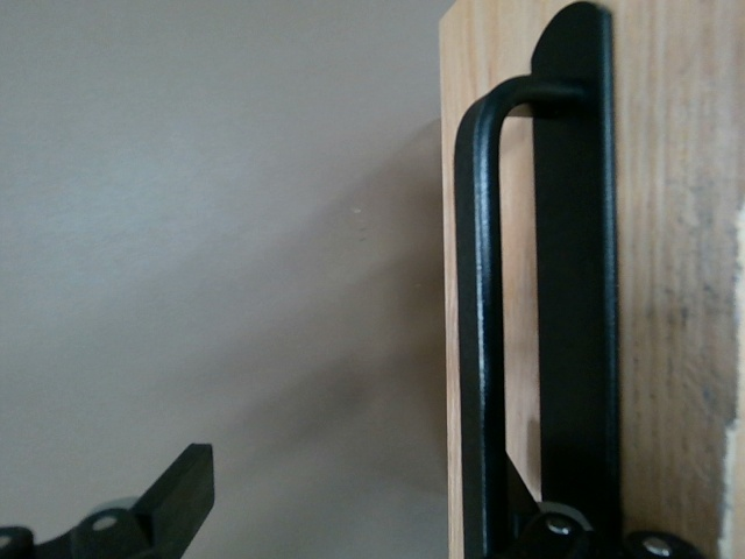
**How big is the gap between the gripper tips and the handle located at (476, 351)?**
approx. 7.7cm

